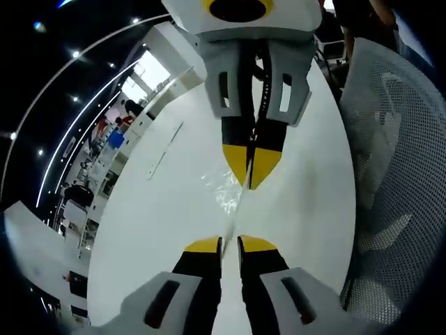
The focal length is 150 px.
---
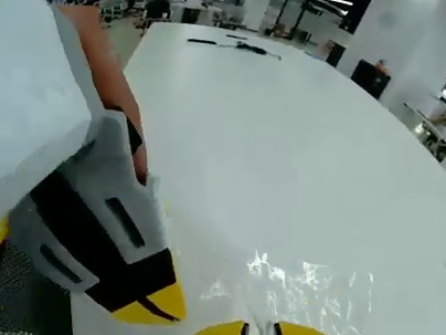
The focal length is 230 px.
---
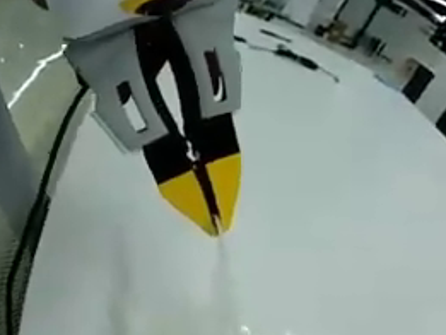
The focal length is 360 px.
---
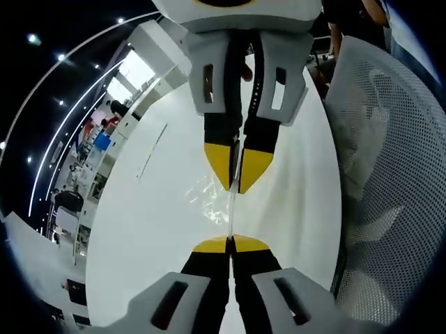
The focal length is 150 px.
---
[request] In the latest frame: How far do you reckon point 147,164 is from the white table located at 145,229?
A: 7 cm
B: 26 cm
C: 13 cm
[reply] B
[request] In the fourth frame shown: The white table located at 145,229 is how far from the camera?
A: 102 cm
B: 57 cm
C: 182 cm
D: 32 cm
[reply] D
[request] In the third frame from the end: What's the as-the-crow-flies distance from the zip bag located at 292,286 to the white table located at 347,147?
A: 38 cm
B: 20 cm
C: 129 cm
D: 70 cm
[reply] A
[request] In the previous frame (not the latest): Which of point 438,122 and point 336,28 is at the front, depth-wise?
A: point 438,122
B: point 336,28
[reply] A
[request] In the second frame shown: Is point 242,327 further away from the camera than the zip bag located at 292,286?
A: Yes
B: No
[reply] B
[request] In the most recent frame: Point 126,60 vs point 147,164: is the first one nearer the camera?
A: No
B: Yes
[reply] A
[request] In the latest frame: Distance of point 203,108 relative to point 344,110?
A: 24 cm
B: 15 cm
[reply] A
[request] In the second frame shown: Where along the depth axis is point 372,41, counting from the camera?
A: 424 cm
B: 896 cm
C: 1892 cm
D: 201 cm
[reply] D
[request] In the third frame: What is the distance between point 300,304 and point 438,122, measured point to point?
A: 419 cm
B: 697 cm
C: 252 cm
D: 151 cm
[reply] C
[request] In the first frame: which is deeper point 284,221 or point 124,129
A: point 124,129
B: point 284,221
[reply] A
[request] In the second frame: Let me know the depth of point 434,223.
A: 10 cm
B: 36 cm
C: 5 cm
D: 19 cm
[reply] B
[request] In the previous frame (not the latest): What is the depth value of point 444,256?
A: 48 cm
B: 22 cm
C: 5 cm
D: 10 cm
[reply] A
